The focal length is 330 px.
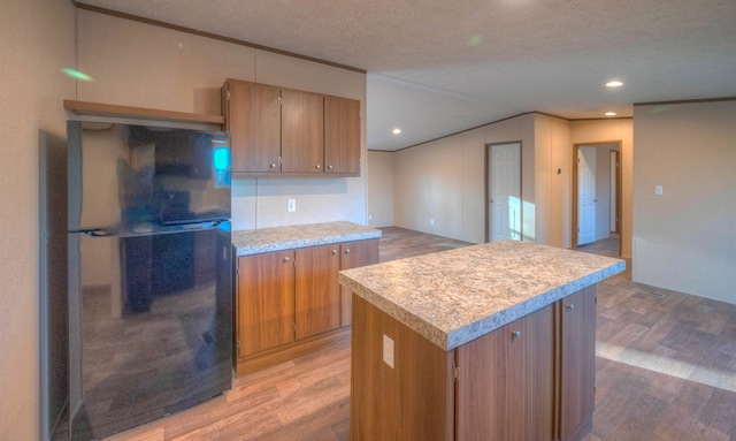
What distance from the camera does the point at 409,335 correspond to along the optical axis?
122 centimetres

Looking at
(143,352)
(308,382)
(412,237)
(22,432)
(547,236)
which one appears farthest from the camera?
(412,237)

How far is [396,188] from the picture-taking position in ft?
31.2

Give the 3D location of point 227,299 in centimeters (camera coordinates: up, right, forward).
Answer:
(-51, -90, 212)

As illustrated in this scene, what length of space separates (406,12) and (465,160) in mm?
5269

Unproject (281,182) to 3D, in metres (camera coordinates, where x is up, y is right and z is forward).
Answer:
(0.34, -0.79, 3.02)

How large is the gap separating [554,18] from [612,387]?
8.39 ft

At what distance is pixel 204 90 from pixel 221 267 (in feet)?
4.77

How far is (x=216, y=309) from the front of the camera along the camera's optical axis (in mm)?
2090

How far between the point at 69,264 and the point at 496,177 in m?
6.47

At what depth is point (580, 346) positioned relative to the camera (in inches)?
65.3

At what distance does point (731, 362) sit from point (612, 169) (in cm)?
674

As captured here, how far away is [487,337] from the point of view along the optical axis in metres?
1.20

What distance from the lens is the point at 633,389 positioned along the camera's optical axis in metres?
2.25

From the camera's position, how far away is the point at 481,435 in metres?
1.21

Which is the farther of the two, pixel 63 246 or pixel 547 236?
pixel 547 236

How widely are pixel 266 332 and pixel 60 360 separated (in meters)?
1.15

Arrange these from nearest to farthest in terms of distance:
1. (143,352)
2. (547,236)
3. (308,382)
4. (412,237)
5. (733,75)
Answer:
(143,352), (308,382), (733,75), (547,236), (412,237)

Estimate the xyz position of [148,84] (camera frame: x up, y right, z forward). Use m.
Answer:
(0.98, -1.57, 2.39)

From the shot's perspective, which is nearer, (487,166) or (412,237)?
(487,166)

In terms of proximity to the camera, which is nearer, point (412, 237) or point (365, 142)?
point (365, 142)

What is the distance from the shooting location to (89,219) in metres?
1.69

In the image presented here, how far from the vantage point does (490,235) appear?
269 inches
